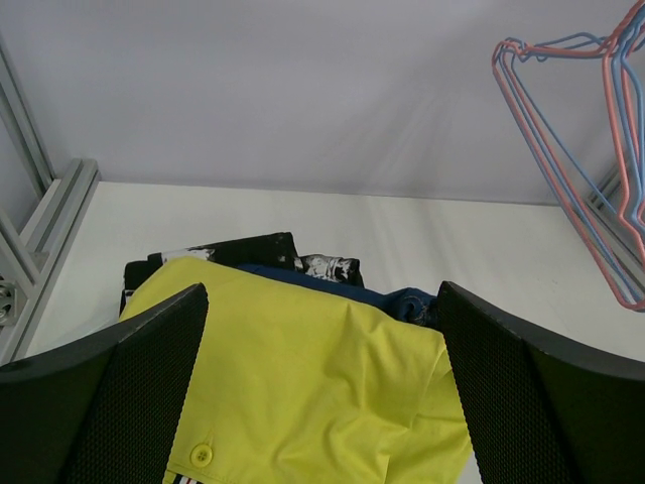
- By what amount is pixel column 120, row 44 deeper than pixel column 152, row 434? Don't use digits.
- Forty-seven centimetres.
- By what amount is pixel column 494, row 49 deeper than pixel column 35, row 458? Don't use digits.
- Fifty-nine centimetres.
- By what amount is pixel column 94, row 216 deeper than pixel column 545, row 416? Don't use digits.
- Fifty-eight centimetres.
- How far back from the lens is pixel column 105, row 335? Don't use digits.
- Nine centimetres.
